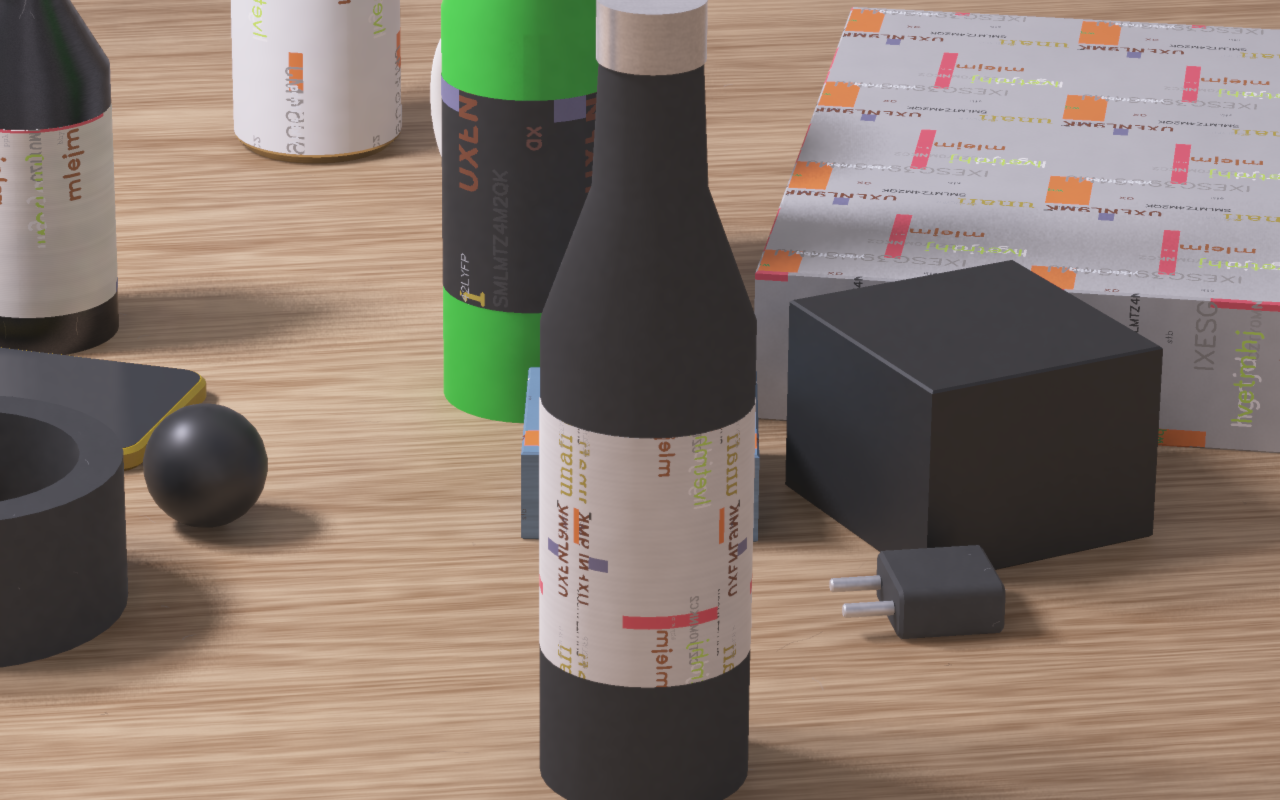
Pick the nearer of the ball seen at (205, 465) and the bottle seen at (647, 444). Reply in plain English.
The bottle sits closer.
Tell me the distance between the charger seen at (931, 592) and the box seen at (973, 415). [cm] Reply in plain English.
About 6 cm, straight-line.
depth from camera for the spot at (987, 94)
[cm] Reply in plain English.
That's 175 cm.
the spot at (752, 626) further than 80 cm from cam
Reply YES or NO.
YES
